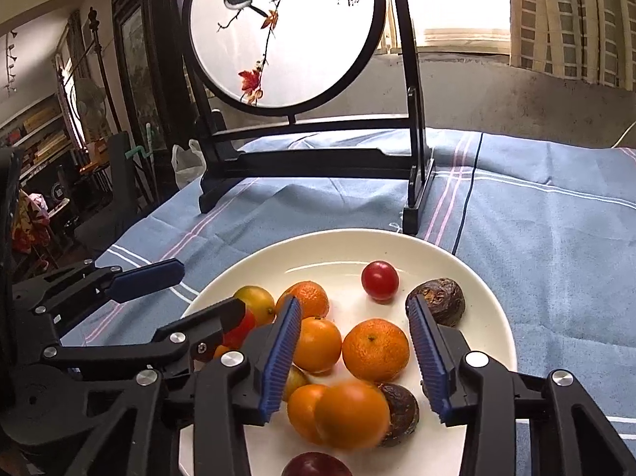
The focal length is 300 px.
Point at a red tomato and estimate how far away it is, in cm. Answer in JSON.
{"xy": [379, 278], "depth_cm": 23.1}
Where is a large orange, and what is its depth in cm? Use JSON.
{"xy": [377, 351], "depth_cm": 17.2}
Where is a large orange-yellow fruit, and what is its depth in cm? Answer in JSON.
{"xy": [301, 407], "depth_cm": 14.8}
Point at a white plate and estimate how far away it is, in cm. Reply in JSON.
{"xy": [412, 465], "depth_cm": 13.0}
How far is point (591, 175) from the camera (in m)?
0.348
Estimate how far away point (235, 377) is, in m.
0.070
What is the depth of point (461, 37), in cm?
78.5
